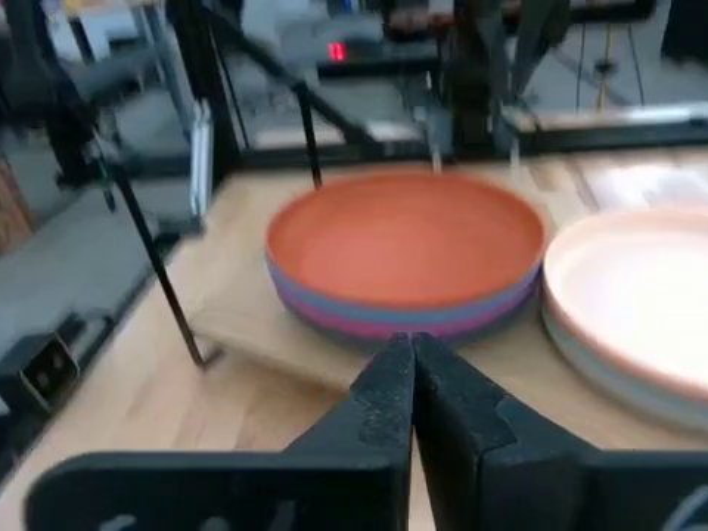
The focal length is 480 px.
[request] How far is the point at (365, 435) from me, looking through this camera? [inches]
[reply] Approximately 2.4 inches.
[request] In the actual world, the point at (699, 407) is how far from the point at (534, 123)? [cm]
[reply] About 56.7 centimeters, straight-line.
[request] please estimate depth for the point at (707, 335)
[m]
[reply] I'd say 0.290 meters.
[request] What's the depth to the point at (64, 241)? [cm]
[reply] Approximately 237.5 centimeters.
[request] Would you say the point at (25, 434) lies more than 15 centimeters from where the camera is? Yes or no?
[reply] yes
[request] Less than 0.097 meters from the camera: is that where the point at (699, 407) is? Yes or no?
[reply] no
